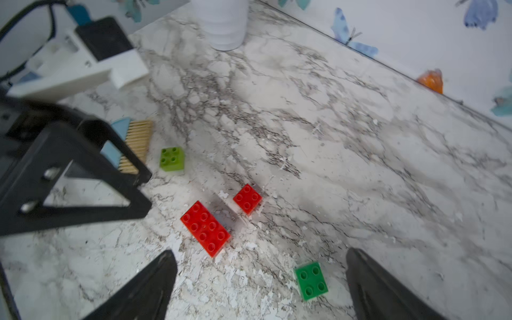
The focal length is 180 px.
**Suppose each object is pasted where the other one was. Is the long red studded plastic brick at column 201, row 223 now to the right or left of the green brick at column 310, row 277?**
right

**Suppose the long red studded plastic brick at column 201, row 223 gets packed so it sits right over the green brick at column 310, row 277. In the photo, does the long red studded plastic brick at column 201, row 223 move right or left?**
right

